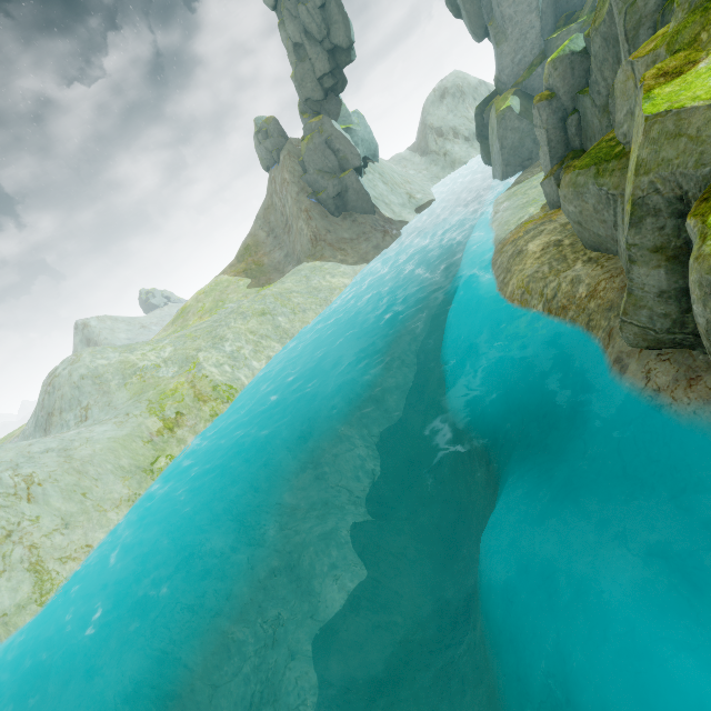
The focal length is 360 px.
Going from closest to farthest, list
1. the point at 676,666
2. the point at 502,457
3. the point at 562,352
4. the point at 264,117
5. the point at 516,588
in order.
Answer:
the point at 676,666 < the point at 516,588 < the point at 562,352 < the point at 502,457 < the point at 264,117

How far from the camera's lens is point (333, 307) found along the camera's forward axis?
3012 cm

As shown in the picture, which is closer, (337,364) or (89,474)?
(89,474)

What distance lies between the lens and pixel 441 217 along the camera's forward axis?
4203 cm

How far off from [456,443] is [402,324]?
46.1 ft

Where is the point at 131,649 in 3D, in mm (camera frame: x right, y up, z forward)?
(-8461, -11107, 13438)

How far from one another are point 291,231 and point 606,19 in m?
34.5

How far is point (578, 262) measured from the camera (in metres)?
11.1

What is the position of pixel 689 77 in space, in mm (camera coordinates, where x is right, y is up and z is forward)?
(5150, 4293, 5484)

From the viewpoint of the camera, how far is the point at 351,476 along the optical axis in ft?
66.7

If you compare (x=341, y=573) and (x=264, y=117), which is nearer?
(x=341, y=573)

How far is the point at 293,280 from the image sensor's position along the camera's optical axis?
110ft

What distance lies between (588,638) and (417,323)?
24.4m

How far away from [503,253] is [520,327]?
523cm

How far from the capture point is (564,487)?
8.58m

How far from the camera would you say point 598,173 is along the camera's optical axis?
9.13m

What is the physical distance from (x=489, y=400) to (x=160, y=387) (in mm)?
21425

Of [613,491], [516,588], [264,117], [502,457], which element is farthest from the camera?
[264,117]

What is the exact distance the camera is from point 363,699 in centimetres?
1202

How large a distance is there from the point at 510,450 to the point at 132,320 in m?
76.1

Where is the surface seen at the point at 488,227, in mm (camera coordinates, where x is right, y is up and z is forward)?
(8566, 8279, 22938)

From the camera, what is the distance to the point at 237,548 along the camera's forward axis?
654 inches

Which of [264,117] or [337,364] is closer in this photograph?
[337,364]
